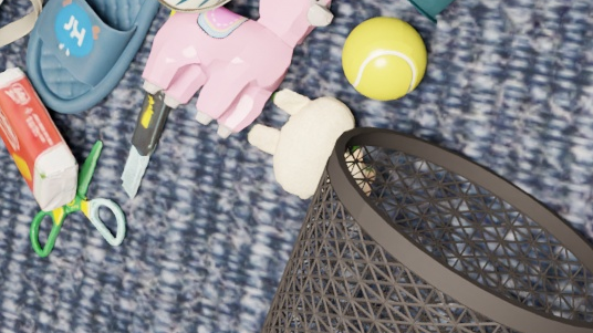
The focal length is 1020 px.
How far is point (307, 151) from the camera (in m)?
0.793
